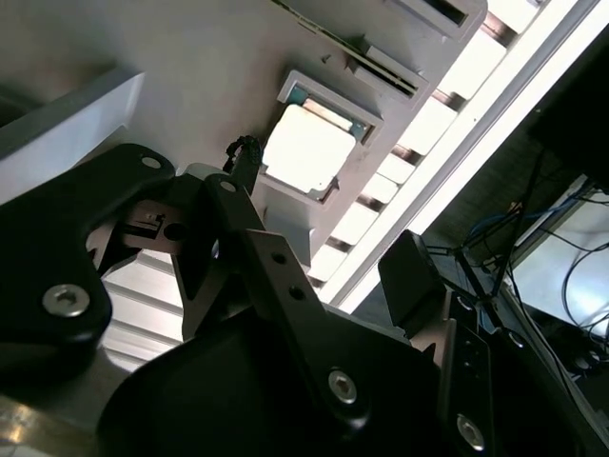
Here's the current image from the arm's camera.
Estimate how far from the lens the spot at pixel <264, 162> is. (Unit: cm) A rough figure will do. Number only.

21

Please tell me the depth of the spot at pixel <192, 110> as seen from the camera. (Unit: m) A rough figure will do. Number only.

0.21

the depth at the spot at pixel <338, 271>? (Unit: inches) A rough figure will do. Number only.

11

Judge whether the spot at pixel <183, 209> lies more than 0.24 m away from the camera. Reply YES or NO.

NO

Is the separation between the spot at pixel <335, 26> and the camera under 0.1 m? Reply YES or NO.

NO

